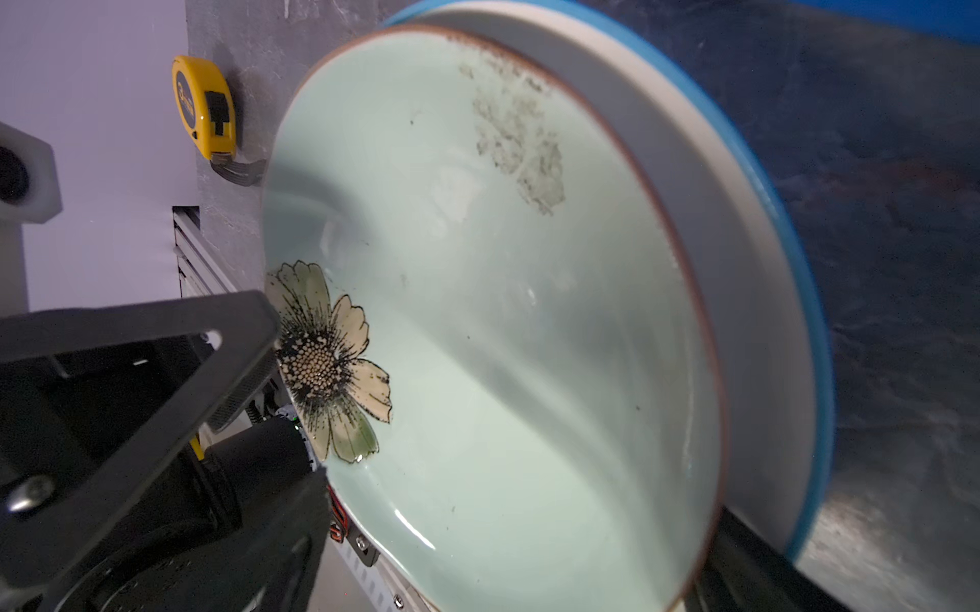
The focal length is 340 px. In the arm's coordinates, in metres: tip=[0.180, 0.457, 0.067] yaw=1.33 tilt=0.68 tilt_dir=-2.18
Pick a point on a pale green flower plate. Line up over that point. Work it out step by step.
Pale green flower plate: pixel (495, 351)
Spot straight below the gripper: (541, 438)
Offset right in the picture ~ -0.018 m
Offset up in the picture ~ 0.024 m
Picture right, in the arm's axes = (cos(yaw), sin(yaw)) = (cos(1.33), sin(1.33)) = (0.238, 0.971)
Picture up, in the arm's axes = (-sin(yaw), cos(yaw)) = (-0.971, 0.238)
Move = offset right * picture right + offset up * picture up = -0.018 * (0.238, 0.971) + 0.024 * (-0.971, 0.238) = (-0.028, -0.012) m
Goal = tip + move = (0.180, 0.457) + (-0.028, -0.012) = (0.152, 0.445) m
Distance to move = sqrt((-0.028)**2 + (-0.012)**2) = 0.030 m
Lined up to begin with (within 0.02 m)? 0.030 >= 0.02, so no
